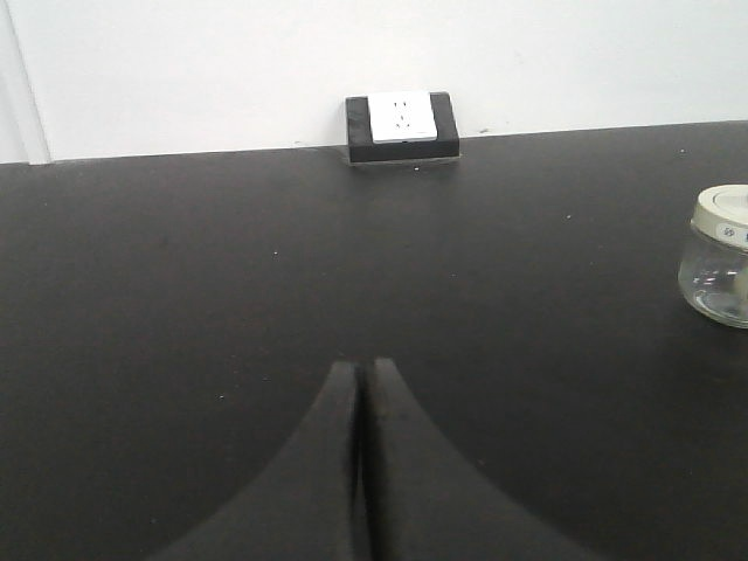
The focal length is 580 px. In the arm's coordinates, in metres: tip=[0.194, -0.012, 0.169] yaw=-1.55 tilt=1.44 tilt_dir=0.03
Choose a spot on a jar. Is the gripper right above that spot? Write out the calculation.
Jar: pixel (717, 257)
Spot straight below the gripper: below the picture
Offset right in the picture ≈ 0.231 m
Offset up in the picture ≈ 0.241 m
Picture right, in the arm's axes = (cos(yaw), sin(yaw)) = (cos(-1.55), sin(-1.55)) = (0.021, -1.000)
Picture up, in the arm's axes = (-sin(yaw), cos(yaw)) = (1.000, 0.021)
Move = offset right · picture right + offset up · picture up = 0.231 · (0.021, -1.000) + 0.241 · (1.000, 0.021) = (0.246, -0.226) m
Goal = tip + move = (0.194, -0.012) + (0.246, -0.226) = (0.440, -0.238) m
Distance to move = √(0.246² + (-0.226)²) = 0.334 m
Lined up (within 0.02 m)? 0.334 ≥ 0.02, so no
